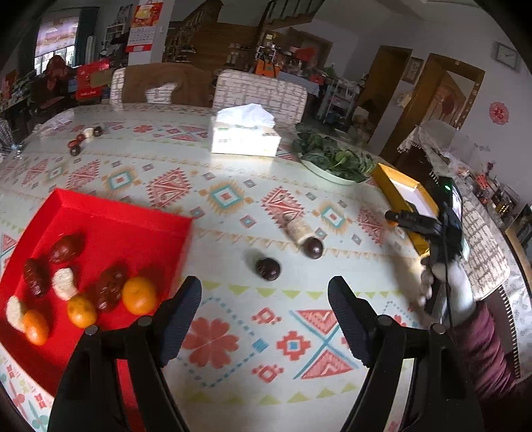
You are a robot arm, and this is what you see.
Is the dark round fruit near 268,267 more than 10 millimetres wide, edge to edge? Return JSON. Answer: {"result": true}
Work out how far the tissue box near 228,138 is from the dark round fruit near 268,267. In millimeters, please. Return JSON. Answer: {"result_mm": 261}
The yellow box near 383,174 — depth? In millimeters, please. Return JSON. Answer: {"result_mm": 488}
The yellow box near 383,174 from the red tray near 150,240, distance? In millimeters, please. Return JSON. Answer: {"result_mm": 560}
